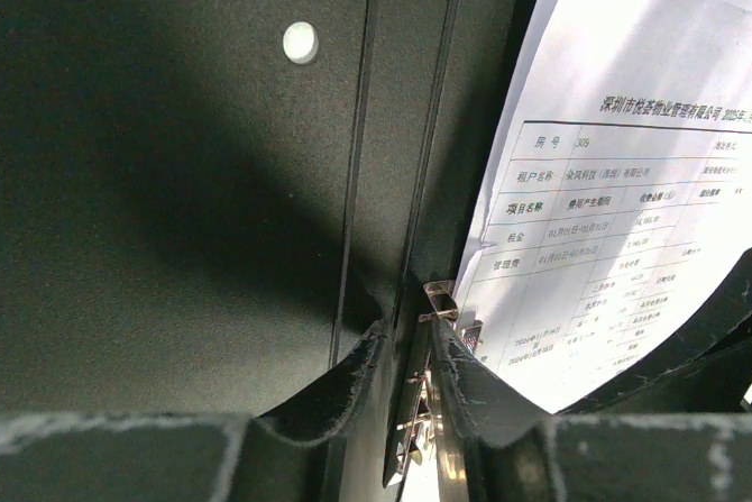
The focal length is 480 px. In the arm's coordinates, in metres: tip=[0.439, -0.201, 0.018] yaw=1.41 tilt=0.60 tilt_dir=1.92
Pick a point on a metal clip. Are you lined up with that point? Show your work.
Metal clip: at (439, 294)
Where the gripper would land if lowered vertically: (399, 322)
Error right in the image: about 0.014 m
Error up in the image: about 0.007 m
Image right, in the arm's axes = (cos(yaw), sin(yaw)) = (cos(1.41), sin(1.41)) = (0.160, 0.987)
Image up, in the arm's axes = (-sin(yaw), cos(yaw)) = (-0.987, 0.160)
Move = error right * image right + error up * image up = 0.014 * (0.160, 0.987) + 0.007 * (-0.987, 0.160) = (-0.005, 0.015) m
Target = tip + move = (0.439, -0.201) + (-0.005, 0.015) = (0.434, -0.186) m
Length of the move = sqrt((-0.005)^2 + 0.015^2) = 0.016 m
Lined up (within 0.02 m)? 0.016 < 0.02, so yes
